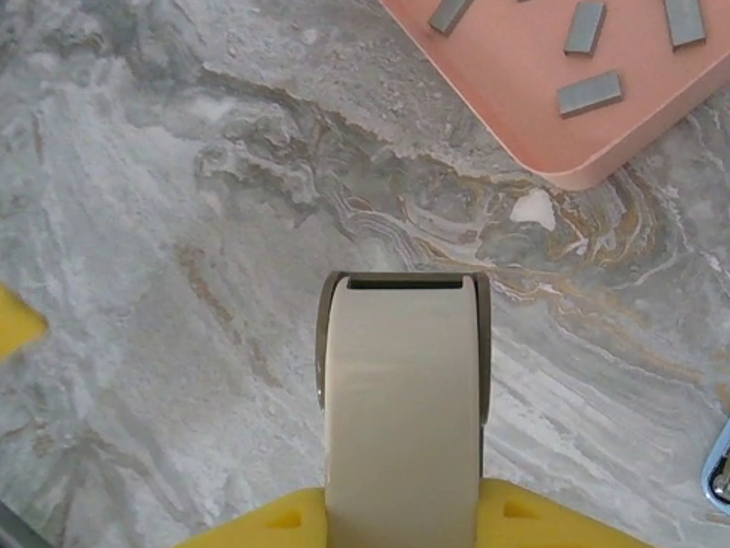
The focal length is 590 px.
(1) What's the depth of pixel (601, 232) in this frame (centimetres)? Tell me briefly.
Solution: Around 25.1 cm.
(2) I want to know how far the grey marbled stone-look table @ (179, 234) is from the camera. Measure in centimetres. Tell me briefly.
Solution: Estimated at 38.3 cm.
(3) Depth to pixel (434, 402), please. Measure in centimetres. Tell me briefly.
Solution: Maybe 8.2 cm.
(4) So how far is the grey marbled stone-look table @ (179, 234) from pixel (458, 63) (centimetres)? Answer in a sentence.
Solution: That's roughly 20.2 cm.
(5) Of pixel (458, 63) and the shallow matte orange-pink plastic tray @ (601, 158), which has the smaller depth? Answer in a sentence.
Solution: The nearer one is the shallow matte orange-pink plastic tray @ (601, 158).
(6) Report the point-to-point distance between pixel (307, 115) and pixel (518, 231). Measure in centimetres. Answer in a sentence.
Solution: The distance is about 14.8 cm.
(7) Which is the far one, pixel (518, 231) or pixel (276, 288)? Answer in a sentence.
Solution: That's pixel (276, 288).
